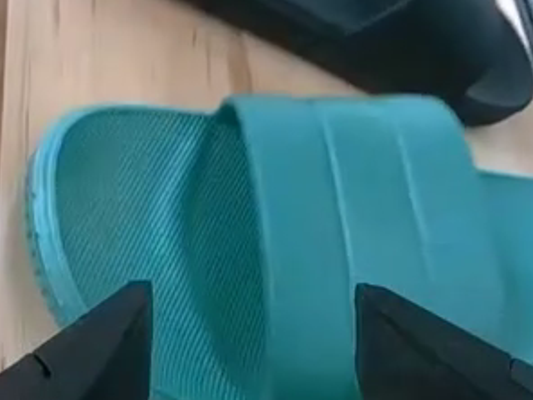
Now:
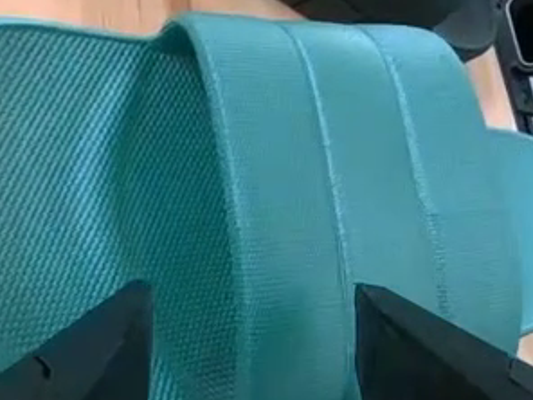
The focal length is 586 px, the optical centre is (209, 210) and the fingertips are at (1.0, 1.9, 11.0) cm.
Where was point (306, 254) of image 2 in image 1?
[320, 273]
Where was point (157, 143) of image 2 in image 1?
[216, 188]
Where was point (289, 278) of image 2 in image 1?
[305, 290]
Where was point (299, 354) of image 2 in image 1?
[316, 348]
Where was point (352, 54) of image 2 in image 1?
[362, 122]
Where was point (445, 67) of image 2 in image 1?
[443, 129]
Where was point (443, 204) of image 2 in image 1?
[438, 236]
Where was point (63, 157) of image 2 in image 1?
[147, 202]
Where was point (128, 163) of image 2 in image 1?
[196, 201]
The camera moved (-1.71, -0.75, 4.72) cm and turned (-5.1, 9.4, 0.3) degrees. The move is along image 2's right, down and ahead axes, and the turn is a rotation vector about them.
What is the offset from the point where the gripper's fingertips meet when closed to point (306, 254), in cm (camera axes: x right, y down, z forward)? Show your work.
In image 1: (320, 273)
Lens distortion: small
With the camera's turn undone = (320, 273) rotated by (5.1, -9.4, -0.3) degrees = (222, 220)
Disparity in x = 222 - 306 = -84 px
Pixels from centre = 222 - 209 = 13 px
Depth = (focal length * move right - pixels from centre * move ahead) / disparity = (586 * (-1.71) - 13 * 4.72) / (-84) = (-1002.06 - 61.36) / (-84) = -1063.42 / (-84) = 12.7 cm
Right of the camera = (x - centre x) * depth / focal length = (306 - 209) * 12.7 / 586 = 2.1 cm
Down from the camera = (y - centre y) * depth / focal length = (254 - 210) * 12.7 / 586 = 1.0 cm
From the fingertips = (right, down, depth) - fingertips = (2.1, 1.0, 12.7) - (1.0, 1.9, 11.0) = (1.1, -0.9, 1.7) cm
Between the fingers? no
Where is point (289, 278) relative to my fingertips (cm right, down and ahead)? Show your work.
In image 1: (305, 290)
Lens distortion: small
With the camera's turn undone = (305, 290) rotated by (5.1, -9.4, -0.3) degrees = (208, 236)
Disparity in x = 208 - 289 = -81 px
Pixels from centre = 208 - 209 = -1 px
Depth = (focal length * move right - pixels from centre * move ahead) / disparity = (586 * (-1.71) - (-1) * 4.72) / (-81) = (-1002.06 - (-4.72)) / (-81) = -997.34 / (-81) = 12.3 cm
Right of the camera = (x - centre x) * depth / focal length = (289 - 209) * 12.3 / 586 = 1.7 cm
Down from the camera = (y - centre y) * depth / focal length = (278 - 210) * 12.3 / 586 = 1.4 cm
From the fingertips = (right, down, depth) - fingertips = (1.7, 1.4, 12.3) - (1.0, 1.9, 11.0) = (0.7, -0.5, 1.3) cm
Between the fingers? maybe
